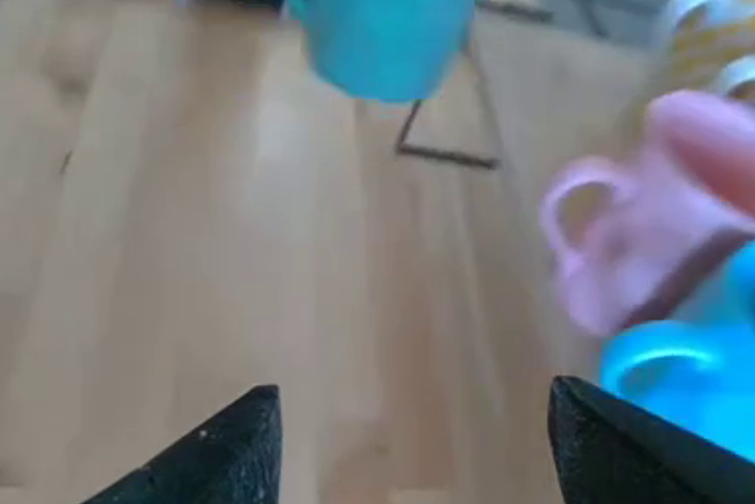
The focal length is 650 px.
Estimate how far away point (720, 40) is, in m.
0.390
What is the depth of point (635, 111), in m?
0.468
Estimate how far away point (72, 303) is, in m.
0.422
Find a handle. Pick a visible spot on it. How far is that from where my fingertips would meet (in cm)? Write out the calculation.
Where the fingertips would meet: pixel (408, 422), depth ≈ 10.9 cm
Handle: pixel (657, 340), depth ≈ 21.9 cm
Ahead = object depth - fingertip depth = 21.9 - 10.9 = 11.0 cm
Right of the fingertips ≈ 9.6 cm
Down from the fingertips ≈ -0.9 cm
Distance = √(ahead² + right² + down²) = √(11.0² + 9.6² + (-0.9)²) = 14.6 cm
